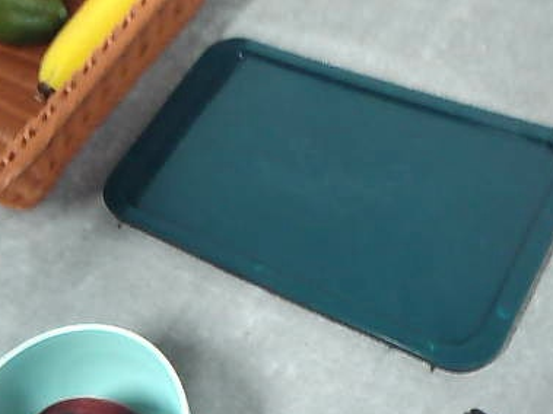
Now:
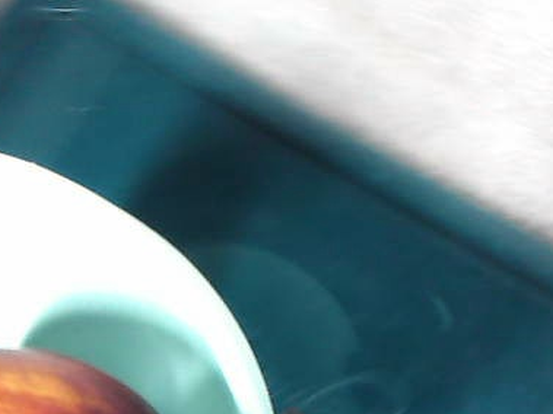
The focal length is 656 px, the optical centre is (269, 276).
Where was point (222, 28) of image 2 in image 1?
[311, 50]
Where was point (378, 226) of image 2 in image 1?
[390, 109]
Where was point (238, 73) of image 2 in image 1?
[320, 62]
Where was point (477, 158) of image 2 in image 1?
[432, 82]
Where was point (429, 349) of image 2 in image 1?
[419, 151]
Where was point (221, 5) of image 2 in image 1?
[310, 43]
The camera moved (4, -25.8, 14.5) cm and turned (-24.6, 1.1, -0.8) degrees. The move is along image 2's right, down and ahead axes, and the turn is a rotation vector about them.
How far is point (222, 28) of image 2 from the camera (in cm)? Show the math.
Same point in image 1: (311, 50)
Lens distortion: small
Corrected for the turn = (311, 50) rotated by (24.6, -1.1, 0.8) degrees = (316, -347)
Parallax in y = -347 − 28 = -375 px
Pixels from centre = -347 − 276 = -623 px
Depth = (focal length × move down − pixels from centre × move ahead) / parallax = (656 × (-25.8) − (-623) × 14.5) / (-375) = (-16924.8 − (-9033.5)) / (-375) = -7891.3 / (-375) = 21.0 cm
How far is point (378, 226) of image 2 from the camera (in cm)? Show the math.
Same point in image 1: (390, 109)
Lens distortion: small
Corrected for the turn = (390, 109) rotated by (24.6, -1.1, 0.8) degrees = (410, -249)
Parallax in y = -249 − 226 = -475 px
Pixels from centre = -249 − 276 = -525 px
Depth = (focal length × move down − pixels from centre × move ahead) / parallax = (656 × (-25.8) − (-525) × 14.5) / (-475) = (-16924.8 − (-7612.5)) / (-475) = -9312.3 / (-475) = 19.6 cm
